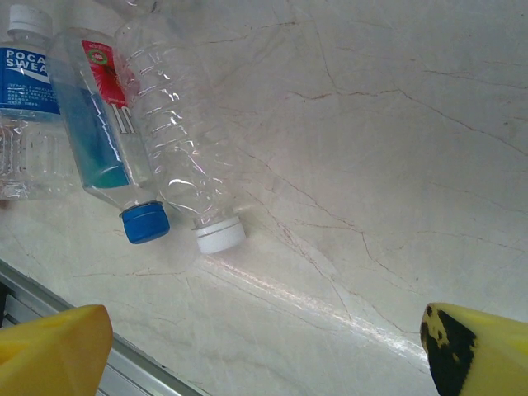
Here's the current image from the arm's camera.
### If every pixel's y were replaced by height minus y, which side would the blue-labelled bottle at pixel <107, 146> land on, right or left?
Left.

### Suppose the white cap at pixel <219, 237> exactly fills one box and the blue-labelled bottle at pixel <107, 146> exactly fills another. Which box holds the white cap at pixel <219, 237>, the smaller box or the bigger box?
The smaller box.

### Which edge should a side-to-side scan start from, right or left, if the blue-labelled bottle at pixel <107, 146> is meant to come ahead of the white cap at pixel <219, 237>?
Left.

### Compared with the blue-labelled bottle at pixel <107, 146>, is the white cap at pixel <219, 237> the object that calls for a narrower grip from the robot hand?
Yes.

### In top-left-origin pixel coordinates, is the y of the white cap at pixel <219, 237> minus the y of the blue-labelled bottle at pixel <107, 146> positive or negative?
Positive.

